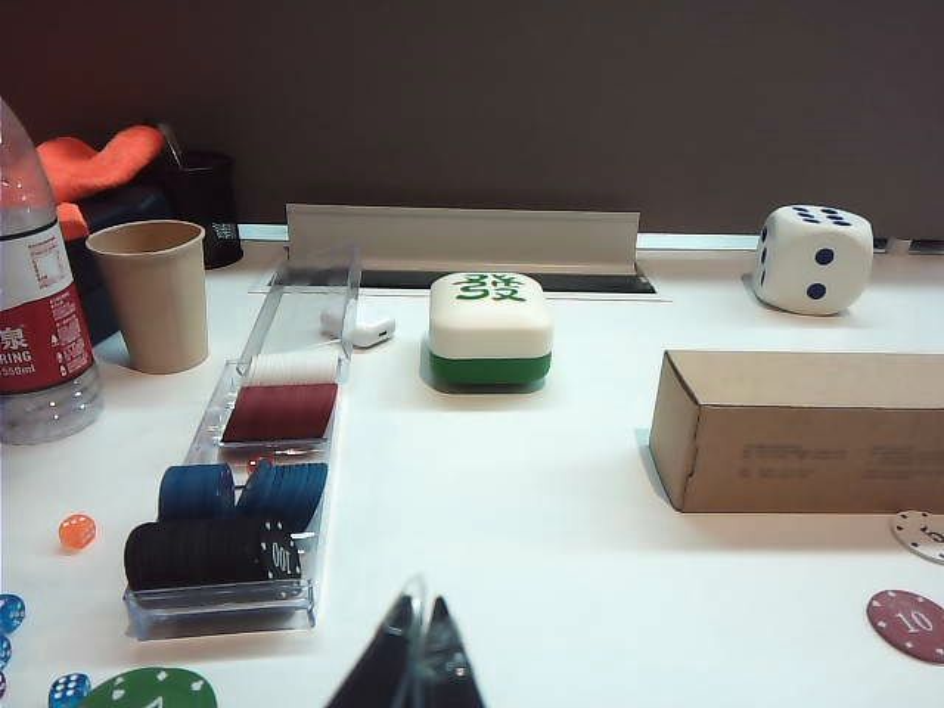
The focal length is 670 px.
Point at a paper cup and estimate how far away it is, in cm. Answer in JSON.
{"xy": [152, 292], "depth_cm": 45.0}
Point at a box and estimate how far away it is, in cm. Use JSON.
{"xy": [804, 428], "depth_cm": 34.2}
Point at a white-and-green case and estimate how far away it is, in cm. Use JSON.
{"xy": [490, 329], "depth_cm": 44.7}
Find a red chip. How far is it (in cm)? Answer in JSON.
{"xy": [907, 624], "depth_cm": 29.9}
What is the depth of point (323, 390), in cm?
39.9
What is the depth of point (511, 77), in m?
0.67
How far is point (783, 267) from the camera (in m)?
0.60
